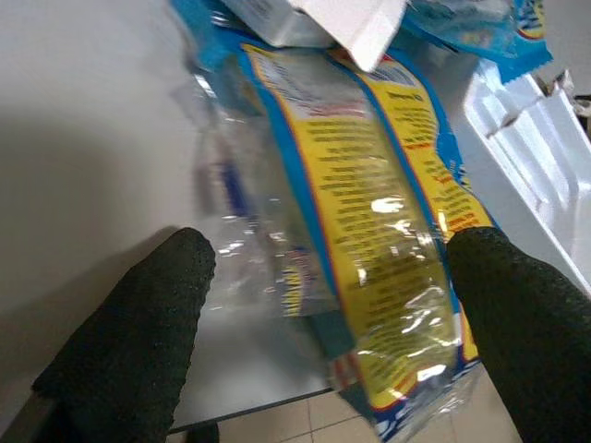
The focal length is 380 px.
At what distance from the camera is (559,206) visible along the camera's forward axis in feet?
0.801

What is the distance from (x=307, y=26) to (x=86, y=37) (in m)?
0.065

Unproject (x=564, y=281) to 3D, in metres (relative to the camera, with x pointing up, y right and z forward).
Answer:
(-0.011, 0.050, 0.071)

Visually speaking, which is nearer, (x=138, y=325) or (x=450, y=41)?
(x=138, y=325)

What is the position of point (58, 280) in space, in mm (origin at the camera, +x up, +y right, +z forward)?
(-13, -55, 86)

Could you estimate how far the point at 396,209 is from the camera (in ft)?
0.358

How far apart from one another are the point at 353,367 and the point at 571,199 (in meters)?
0.223

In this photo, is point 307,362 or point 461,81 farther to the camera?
point 461,81

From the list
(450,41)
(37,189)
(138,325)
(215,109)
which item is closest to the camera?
(138,325)

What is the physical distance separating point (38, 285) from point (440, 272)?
3.95 inches

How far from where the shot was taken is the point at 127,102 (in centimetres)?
10.8

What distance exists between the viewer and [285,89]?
11.4cm

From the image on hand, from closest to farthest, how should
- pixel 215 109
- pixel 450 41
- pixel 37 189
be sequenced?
pixel 37 189 < pixel 215 109 < pixel 450 41

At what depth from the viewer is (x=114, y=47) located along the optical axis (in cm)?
11.0

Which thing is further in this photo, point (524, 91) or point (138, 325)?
point (524, 91)

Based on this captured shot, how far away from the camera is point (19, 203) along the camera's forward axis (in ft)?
0.282

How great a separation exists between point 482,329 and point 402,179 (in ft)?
0.163

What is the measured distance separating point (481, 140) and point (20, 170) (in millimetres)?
161

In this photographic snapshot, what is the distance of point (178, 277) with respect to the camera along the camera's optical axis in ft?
0.257

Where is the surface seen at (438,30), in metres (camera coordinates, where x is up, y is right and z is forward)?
(0.087, 0.063, 0.173)

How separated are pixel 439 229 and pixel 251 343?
0.065 meters

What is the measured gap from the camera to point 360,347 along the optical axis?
99 millimetres

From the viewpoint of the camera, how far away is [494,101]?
0.738ft
